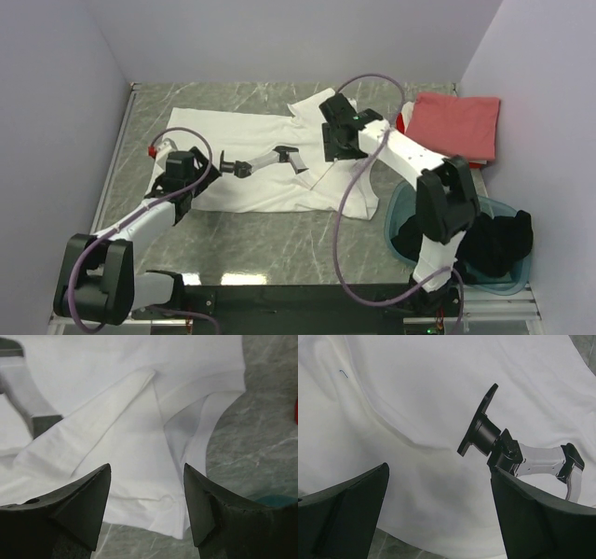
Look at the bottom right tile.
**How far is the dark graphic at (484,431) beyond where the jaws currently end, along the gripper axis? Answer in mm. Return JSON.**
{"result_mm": 77}

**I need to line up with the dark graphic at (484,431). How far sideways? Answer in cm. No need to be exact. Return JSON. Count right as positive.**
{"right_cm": 5}

